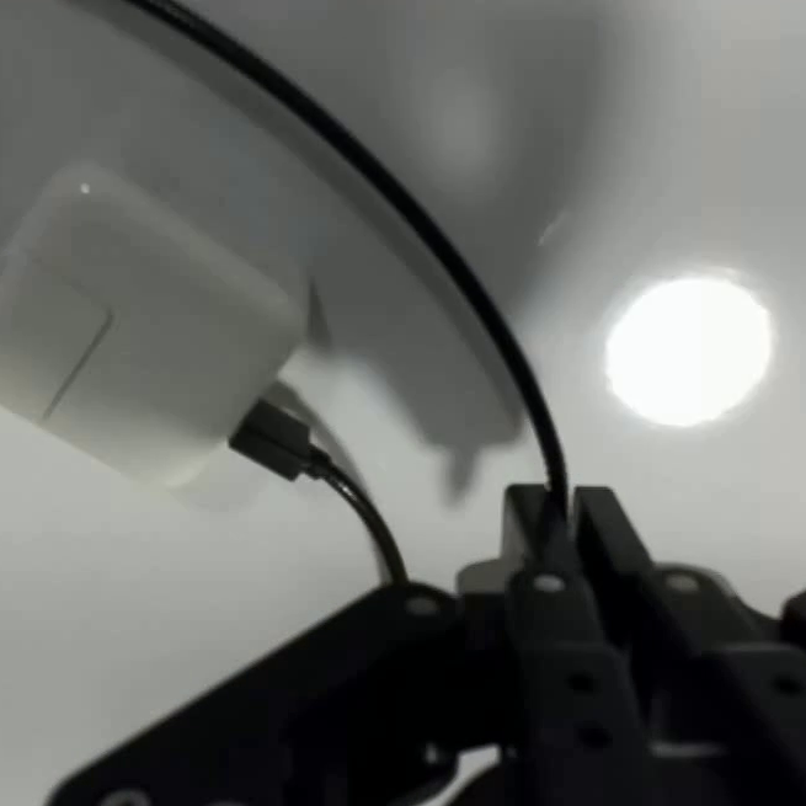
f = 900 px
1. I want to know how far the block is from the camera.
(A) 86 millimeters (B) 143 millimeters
B
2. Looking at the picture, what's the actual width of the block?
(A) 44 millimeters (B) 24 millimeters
A
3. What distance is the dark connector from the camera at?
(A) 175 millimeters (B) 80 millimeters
A
